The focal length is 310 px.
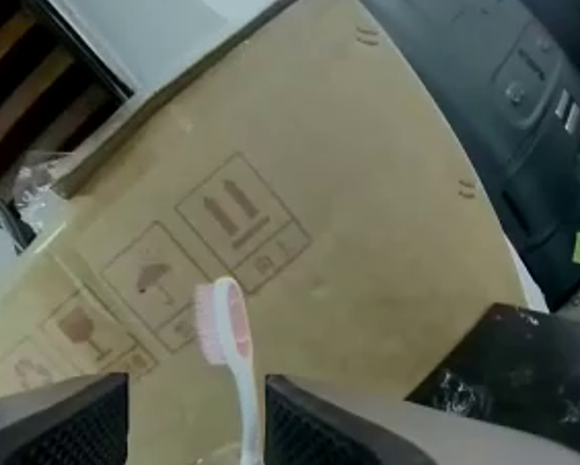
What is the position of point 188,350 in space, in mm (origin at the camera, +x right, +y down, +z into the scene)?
(-60, 75, 180)

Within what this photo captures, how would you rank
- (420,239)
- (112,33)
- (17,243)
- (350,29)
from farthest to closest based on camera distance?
1. (112,33)
2. (17,243)
3. (420,239)
4. (350,29)

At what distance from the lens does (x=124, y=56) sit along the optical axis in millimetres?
1279

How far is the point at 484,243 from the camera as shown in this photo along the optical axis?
230 mm

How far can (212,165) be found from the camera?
0.17 m

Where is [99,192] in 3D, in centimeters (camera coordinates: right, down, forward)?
(-10.7, -2.3, 15.3)

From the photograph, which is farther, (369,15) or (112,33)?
(112,33)

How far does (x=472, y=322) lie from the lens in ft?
0.77

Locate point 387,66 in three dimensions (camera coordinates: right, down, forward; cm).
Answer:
(6.7, -10.4, 19.0)

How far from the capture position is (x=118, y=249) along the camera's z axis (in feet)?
0.53

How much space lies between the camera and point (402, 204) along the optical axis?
0.20 metres

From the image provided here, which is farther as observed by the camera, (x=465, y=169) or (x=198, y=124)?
(x=465, y=169)

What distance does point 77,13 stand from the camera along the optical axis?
46.03 inches

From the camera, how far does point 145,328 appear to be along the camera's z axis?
0.17 m

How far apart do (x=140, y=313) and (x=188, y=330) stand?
0.101 feet

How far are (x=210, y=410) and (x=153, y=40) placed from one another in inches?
36.52

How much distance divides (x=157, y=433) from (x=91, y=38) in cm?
193.4

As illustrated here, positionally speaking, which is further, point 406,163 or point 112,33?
point 112,33

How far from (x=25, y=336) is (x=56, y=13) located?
5.732ft

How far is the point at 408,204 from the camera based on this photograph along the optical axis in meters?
0.20

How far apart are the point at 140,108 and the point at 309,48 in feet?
0.35

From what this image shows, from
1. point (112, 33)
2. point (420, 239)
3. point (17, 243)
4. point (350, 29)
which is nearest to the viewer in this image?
point (350, 29)

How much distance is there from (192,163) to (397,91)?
138mm
